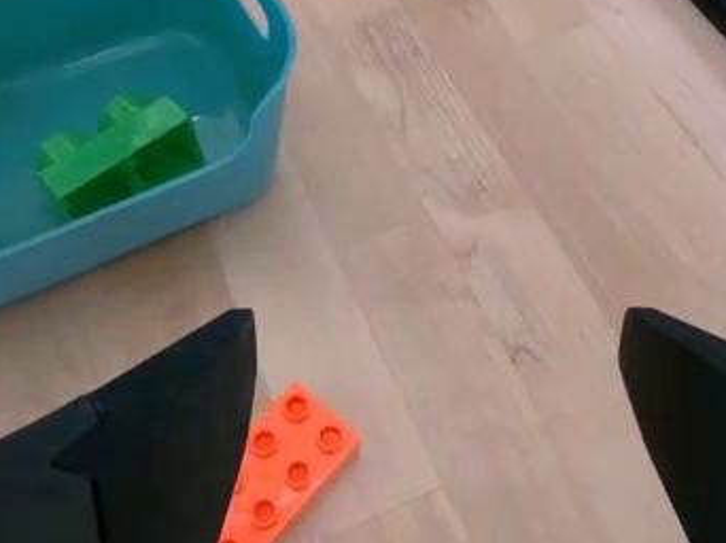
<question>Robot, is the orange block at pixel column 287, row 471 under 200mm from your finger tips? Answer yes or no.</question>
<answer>yes</answer>
